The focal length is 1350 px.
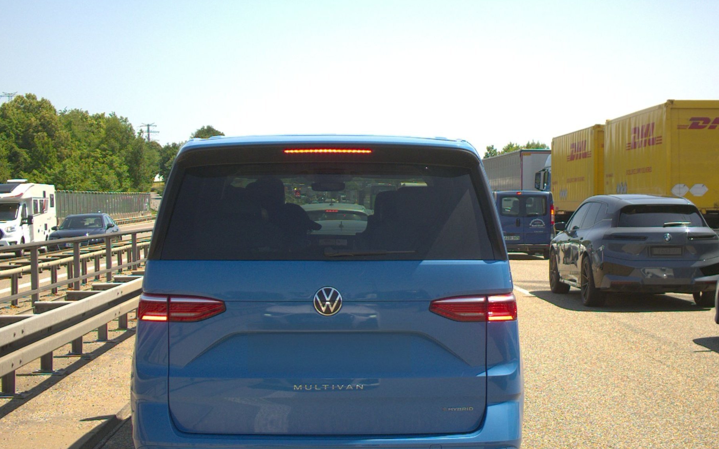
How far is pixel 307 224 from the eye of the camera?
258 inches

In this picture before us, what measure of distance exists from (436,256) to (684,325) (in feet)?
39.3

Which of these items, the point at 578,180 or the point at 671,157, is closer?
the point at 671,157

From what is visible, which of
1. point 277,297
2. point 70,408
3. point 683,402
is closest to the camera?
point 277,297

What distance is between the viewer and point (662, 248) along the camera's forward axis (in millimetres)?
19471

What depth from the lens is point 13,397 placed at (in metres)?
10.1

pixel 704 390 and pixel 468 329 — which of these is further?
pixel 704 390

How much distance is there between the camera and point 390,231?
242 inches

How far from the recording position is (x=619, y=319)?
1820 cm

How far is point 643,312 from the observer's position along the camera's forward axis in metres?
19.5

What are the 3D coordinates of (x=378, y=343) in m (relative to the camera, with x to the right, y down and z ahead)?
(0.08, 0.54, 6.13)

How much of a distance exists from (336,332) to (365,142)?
39.3 inches

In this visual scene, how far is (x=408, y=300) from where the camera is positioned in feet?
20.0

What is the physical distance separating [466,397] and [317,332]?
2.42 ft

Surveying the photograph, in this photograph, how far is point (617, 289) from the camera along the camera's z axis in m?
19.7

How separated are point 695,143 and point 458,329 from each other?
2777 cm

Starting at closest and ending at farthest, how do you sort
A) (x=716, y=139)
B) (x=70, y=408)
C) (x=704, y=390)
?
(x=70, y=408), (x=704, y=390), (x=716, y=139)

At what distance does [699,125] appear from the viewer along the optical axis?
32689mm

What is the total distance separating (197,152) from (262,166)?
1.10ft

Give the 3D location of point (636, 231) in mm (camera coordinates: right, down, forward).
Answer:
(4020, 105, 19619)

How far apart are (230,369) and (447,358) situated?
3.22 feet

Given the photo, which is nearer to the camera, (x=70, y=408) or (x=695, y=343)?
(x=70, y=408)

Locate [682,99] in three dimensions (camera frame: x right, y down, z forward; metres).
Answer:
(7.79, -2.99, 32.56)
